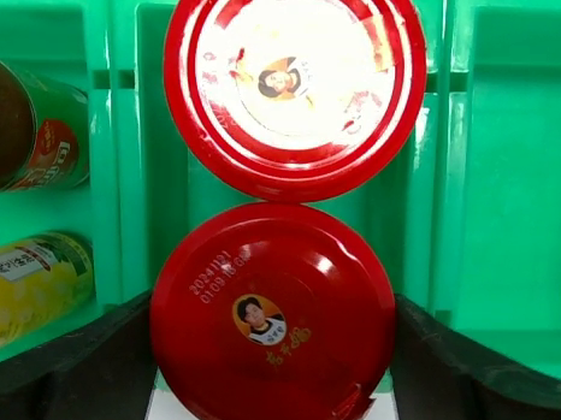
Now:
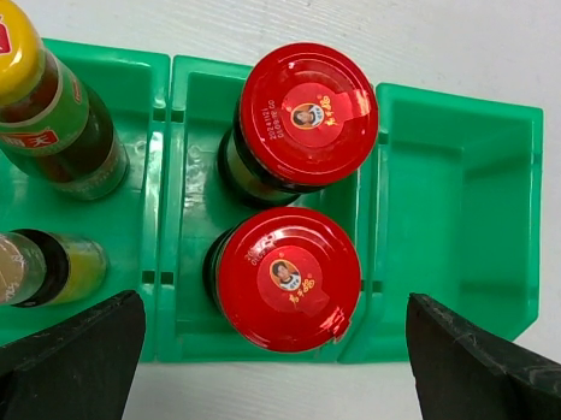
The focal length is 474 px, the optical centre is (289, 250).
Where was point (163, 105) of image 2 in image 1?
[105, 63]
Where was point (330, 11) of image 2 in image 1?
out of view
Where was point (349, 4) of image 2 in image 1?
out of view
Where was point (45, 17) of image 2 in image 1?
out of view
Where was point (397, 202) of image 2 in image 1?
[493, 160]
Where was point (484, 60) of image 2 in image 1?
out of view
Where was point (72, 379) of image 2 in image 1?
on the gripper
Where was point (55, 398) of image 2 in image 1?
on the gripper
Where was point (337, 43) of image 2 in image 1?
out of view
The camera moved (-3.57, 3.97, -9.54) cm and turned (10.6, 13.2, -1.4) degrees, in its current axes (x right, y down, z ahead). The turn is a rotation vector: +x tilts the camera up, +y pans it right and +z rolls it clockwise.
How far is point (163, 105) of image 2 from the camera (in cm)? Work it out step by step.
Match in image 1: (105, 63)
Lens distortion: small
With the camera's turn undone = (105, 63) rotated by (-10.6, -13.2, 1.4) degrees = (-16, 136)
Disparity in x = -16 - 163 = -179 px
Pixels from centre = -16 - 289 = -305 px
Depth = (focal length * move right - pixels from centre * move ahead) / disparity = (474 * (-3.57) - (-305) * (-9.54)) / (-179) = (-1692.18 - 2909.7) / (-179) = -4601.88 / (-179) = 25.7 cm
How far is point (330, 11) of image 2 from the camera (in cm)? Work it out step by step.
Match in image 1: out of view, so can't triangulate
Depth by eye ~ 36.5 cm
